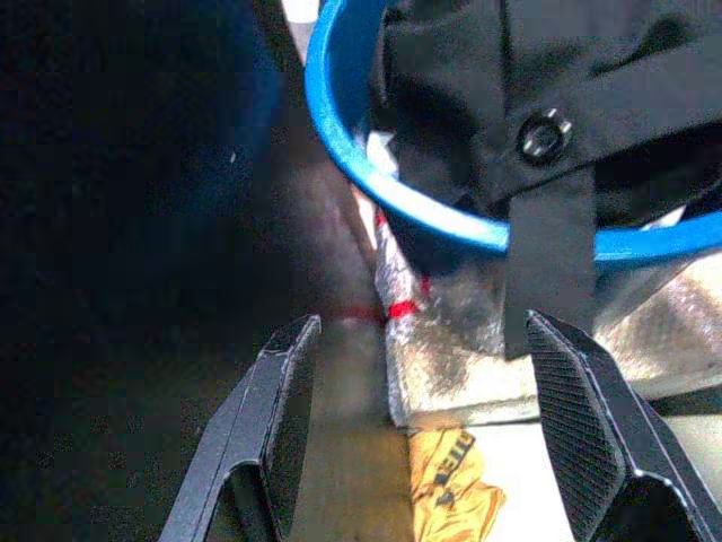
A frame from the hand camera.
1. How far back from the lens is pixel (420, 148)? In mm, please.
265 millimetres.
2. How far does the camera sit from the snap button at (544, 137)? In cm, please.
19.1 centimetres.
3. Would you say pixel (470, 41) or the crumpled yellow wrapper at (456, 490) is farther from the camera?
The crumpled yellow wrapper at (456, 490).
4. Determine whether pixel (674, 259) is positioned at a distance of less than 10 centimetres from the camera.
No.
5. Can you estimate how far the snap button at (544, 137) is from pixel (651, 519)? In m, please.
0.158 metres.
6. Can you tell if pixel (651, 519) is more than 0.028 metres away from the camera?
Yes.
